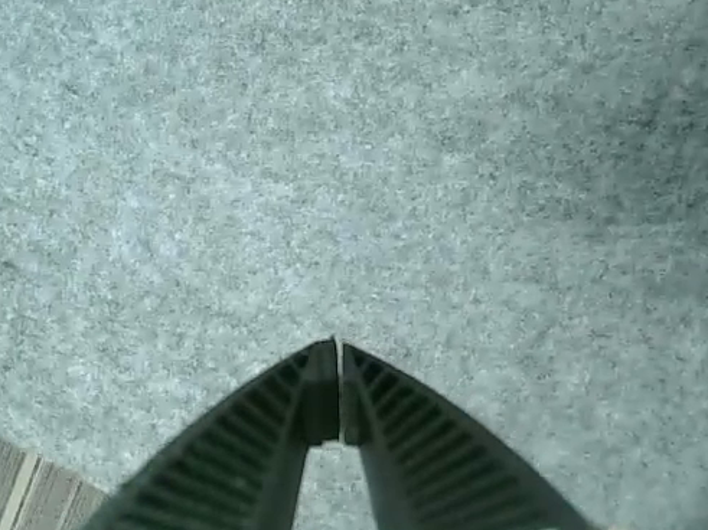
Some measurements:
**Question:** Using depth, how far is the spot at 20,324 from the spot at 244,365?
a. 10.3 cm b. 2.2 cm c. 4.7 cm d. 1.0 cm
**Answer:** a. 10.3 cm

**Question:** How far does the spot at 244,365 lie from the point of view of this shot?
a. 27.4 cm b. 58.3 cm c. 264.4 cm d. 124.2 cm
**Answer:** a. 27.4 cm

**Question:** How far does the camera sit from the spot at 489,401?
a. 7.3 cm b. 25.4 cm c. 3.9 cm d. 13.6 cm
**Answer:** b. 25.4 cm

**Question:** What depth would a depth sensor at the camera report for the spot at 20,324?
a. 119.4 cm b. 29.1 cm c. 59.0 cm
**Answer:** b. 29.1 cm

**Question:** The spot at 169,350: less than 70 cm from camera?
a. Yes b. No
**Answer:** a. Yes

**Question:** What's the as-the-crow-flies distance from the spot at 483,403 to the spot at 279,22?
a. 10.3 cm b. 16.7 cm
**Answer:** b. 16.7 cm

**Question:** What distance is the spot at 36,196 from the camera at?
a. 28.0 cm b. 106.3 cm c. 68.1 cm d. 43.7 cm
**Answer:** a. 28.0 cm

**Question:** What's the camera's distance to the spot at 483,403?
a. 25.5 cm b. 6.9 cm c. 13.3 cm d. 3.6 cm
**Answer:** a. 25.5 cm

